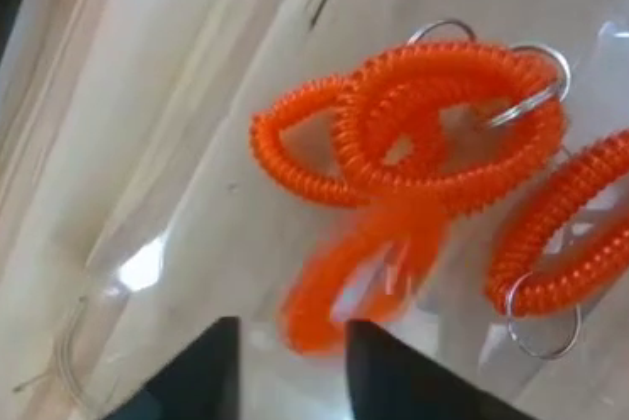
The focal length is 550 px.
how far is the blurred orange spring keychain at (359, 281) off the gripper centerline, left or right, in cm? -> 2.2 to the right
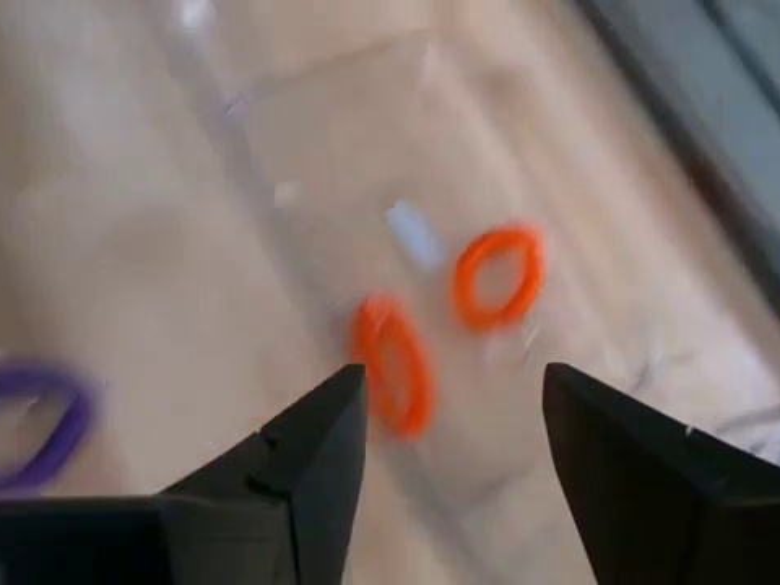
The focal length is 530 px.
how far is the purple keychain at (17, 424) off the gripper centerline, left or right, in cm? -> 16.8 to the left
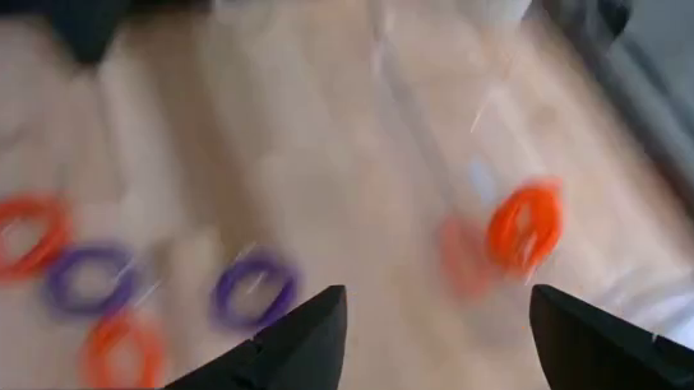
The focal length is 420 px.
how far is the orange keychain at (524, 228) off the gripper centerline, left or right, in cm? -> 7.8 to the right
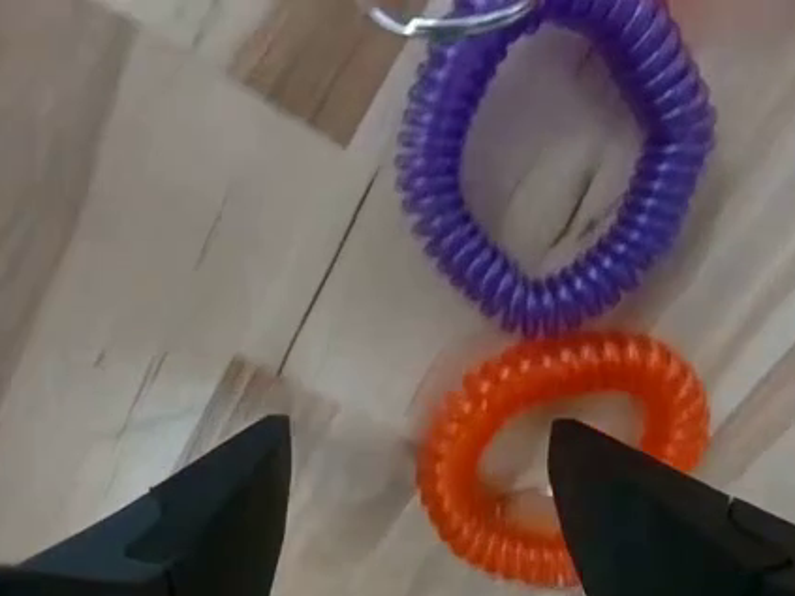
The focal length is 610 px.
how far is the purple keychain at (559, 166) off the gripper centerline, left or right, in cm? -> 1.7 to the right
